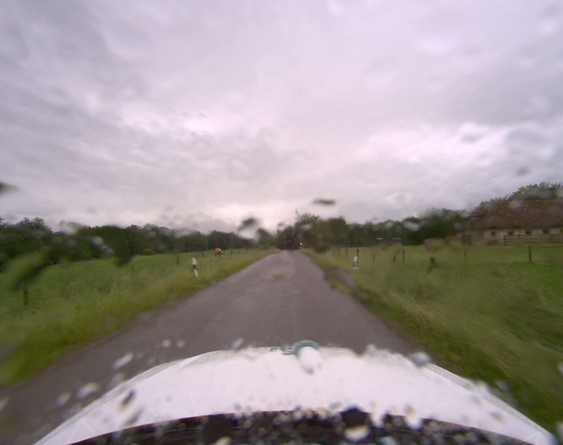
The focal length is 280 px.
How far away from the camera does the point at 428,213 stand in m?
72.8

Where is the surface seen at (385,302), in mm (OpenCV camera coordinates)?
(2527, 1919, 6635)

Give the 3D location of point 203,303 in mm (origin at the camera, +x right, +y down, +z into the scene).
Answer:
(-2127, 2179, 7533)

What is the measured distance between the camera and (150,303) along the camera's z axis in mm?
7307

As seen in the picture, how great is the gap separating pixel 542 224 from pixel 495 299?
56808mm

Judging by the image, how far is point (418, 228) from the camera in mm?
68256

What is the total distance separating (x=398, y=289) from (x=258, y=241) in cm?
5276

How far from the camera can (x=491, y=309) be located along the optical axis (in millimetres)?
4179

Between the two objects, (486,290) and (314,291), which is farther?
(314,291)

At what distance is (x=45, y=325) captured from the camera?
485cm

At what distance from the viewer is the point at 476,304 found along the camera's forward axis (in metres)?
4.56

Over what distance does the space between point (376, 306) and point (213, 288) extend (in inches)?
237

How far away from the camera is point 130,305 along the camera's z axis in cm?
654

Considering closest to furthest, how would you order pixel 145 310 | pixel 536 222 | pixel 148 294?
pixel 145 310, pixel 148 294, pixel 536 222

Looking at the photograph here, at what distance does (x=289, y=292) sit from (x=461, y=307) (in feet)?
15.4

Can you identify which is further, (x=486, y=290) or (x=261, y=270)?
(x=261, y=270)

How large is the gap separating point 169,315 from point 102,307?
1469 millimetres

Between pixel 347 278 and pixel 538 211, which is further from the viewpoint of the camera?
pixel 538 211

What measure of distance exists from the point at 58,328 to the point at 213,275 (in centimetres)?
834

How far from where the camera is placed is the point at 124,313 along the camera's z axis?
6.27 metres

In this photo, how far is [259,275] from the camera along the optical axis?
1364 cm

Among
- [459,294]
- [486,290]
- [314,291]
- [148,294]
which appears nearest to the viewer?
[486,290]

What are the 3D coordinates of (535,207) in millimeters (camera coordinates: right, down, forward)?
(44891, -2637, 48557)
